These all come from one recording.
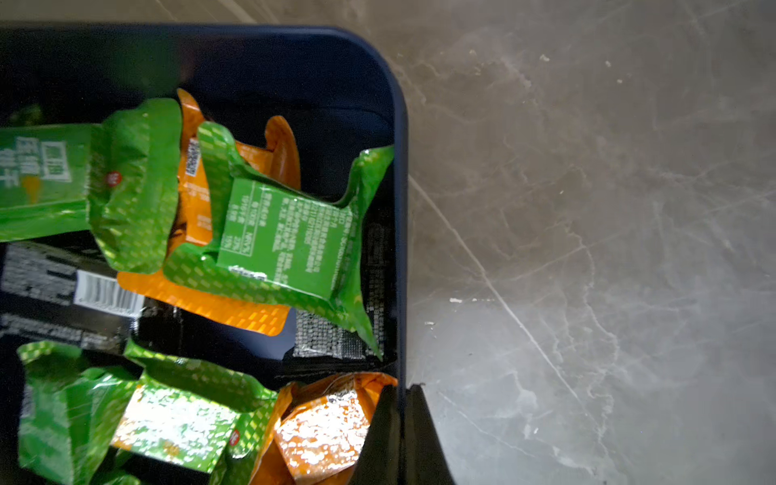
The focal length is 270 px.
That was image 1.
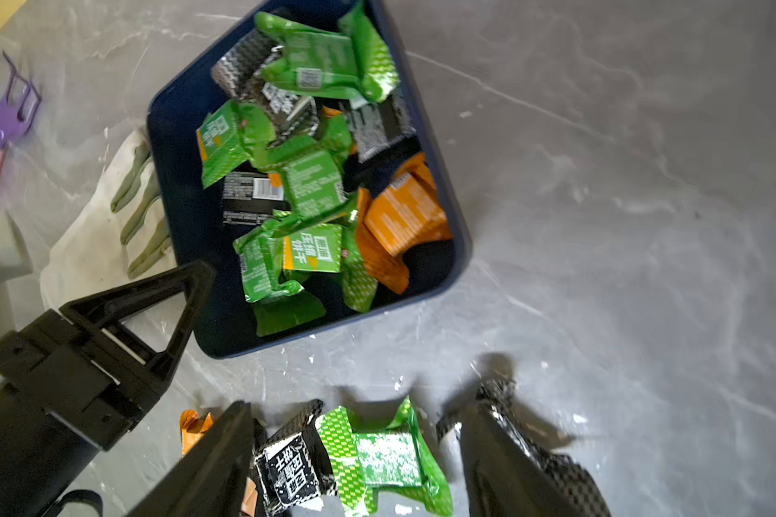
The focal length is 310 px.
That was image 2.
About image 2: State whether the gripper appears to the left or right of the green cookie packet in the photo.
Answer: Right
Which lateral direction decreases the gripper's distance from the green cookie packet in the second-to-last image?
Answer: Left
